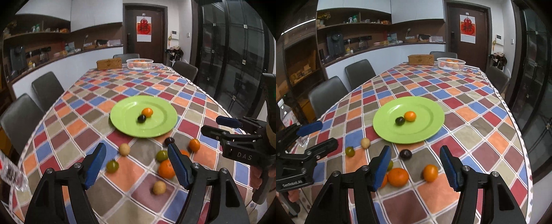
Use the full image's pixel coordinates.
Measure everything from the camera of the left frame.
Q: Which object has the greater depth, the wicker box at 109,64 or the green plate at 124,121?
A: The wicker box.
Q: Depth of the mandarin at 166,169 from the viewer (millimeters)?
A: Around 183 millimeters.
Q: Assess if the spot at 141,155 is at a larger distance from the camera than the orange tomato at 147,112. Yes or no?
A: No.
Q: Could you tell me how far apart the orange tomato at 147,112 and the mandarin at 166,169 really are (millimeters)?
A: Around 192 millimeters.
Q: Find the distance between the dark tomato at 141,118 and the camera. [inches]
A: Around 12.4 inches.
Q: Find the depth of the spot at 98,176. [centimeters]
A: Around 19.7 centimeters.
